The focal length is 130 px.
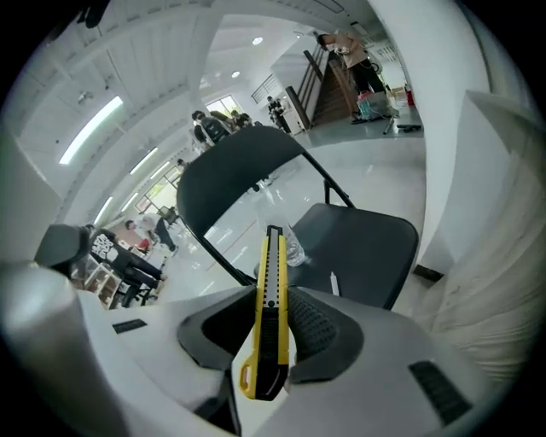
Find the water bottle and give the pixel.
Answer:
(293,248)

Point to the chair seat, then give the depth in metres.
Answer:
(375,242), 0.282 metres

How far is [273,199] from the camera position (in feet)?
5.875

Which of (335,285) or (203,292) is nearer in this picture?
(335,285)

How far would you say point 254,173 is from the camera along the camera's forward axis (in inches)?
14.76

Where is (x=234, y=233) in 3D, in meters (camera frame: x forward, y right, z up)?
(1.747, -0.541, -0.163)

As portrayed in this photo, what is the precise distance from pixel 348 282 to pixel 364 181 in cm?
119.7

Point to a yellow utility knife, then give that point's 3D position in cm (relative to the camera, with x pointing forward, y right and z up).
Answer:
[272,290], at (10.7, 0.0, -6.1)

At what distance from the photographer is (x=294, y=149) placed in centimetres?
40.6

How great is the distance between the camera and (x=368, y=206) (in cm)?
88.7

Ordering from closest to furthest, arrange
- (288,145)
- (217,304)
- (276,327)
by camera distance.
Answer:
(217,304) < (276,327) < (288,145)

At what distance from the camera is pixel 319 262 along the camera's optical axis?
34.1cm

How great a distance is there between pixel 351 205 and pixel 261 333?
0.481 m

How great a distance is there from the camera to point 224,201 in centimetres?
34.5

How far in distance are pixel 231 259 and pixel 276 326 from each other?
55.75 inches

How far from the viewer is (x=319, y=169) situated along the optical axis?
0.423m

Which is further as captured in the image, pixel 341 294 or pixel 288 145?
pixel 288 145

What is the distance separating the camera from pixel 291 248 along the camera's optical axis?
32.3cm

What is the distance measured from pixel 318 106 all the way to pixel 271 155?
430.0 cm

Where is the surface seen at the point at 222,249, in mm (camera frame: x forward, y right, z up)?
(1610, -667, -367)
